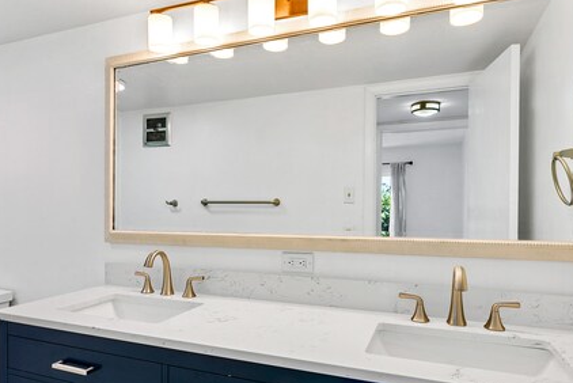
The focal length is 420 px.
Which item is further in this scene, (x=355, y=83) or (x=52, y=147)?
(x=52, y=147)

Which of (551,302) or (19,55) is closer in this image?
(551,302)

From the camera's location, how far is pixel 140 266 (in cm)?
188

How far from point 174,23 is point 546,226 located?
65.6 inches

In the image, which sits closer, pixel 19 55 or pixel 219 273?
pixel 219 273

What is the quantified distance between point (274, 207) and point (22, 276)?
1498 millimetres

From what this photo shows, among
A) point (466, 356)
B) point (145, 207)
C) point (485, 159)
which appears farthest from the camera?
point (145, 207)

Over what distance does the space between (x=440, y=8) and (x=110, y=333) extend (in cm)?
153

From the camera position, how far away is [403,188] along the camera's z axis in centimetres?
154

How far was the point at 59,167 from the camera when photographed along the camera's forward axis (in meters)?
2.08

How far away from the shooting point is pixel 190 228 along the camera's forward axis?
181 centimetres

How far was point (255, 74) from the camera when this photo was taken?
1776mm

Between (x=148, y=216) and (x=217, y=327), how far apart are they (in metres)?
0.82

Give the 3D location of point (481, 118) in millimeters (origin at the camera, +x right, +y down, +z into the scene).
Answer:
(650, -239, 1514)

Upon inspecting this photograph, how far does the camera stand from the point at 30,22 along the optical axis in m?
2.01

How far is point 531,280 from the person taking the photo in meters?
1.42

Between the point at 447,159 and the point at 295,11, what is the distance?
0.80m

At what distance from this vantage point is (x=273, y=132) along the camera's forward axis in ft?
5.67

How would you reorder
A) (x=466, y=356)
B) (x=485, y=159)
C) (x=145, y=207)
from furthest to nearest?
(x=145, y=207)
(x=485, y=159)
(x=466, y=356)

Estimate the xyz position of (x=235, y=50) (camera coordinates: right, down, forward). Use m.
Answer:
(-0.22, -0.59, 1.80)

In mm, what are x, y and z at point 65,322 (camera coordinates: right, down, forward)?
(-722, 427, 1269)

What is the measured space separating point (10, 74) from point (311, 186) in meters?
1.83

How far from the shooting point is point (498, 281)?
4.73 feet
